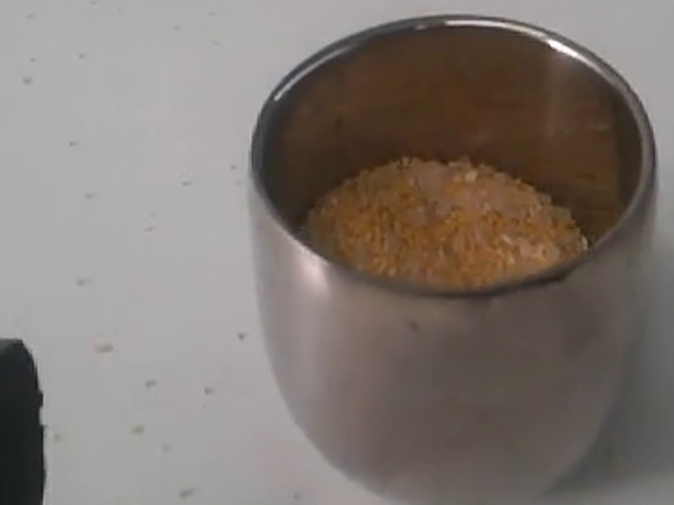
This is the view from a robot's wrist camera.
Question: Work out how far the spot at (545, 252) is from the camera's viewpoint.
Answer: 190 mm

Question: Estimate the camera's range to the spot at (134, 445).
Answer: 213 mm

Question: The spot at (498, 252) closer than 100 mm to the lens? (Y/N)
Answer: N

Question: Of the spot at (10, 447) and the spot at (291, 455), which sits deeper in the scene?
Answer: The spot at (291, 455)

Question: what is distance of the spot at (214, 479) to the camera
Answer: 206 mm

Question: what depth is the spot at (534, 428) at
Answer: 163 mm

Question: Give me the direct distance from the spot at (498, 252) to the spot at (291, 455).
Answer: 64 mm

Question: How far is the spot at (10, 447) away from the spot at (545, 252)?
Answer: 113 mm

